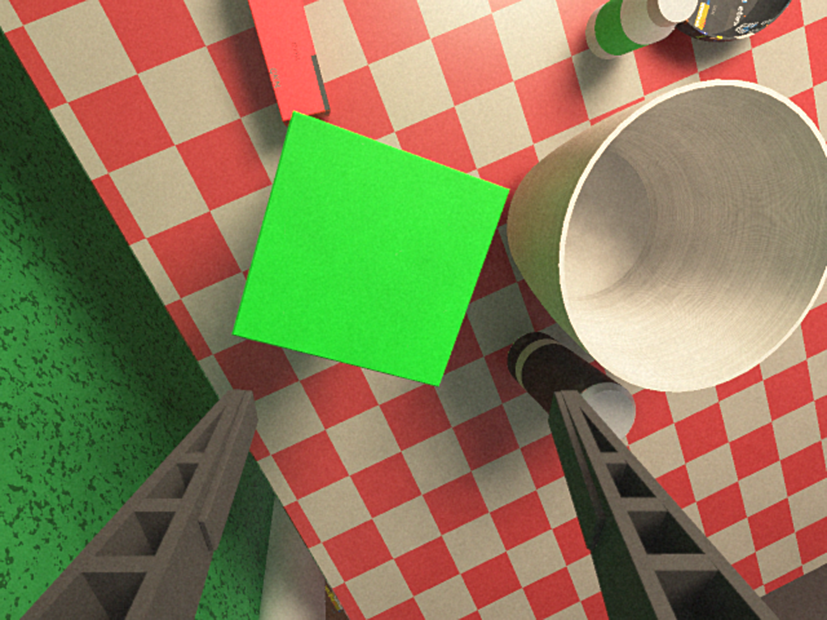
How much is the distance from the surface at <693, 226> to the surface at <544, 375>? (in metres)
approximately 0.180 m

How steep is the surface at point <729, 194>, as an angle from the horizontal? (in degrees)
approximately 80°

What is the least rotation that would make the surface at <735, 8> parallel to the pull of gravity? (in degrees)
approximately 90°

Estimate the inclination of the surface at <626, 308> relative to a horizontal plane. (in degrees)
approximately 78°

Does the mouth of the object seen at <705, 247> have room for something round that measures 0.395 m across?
no

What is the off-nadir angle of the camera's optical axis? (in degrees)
approximately 18°

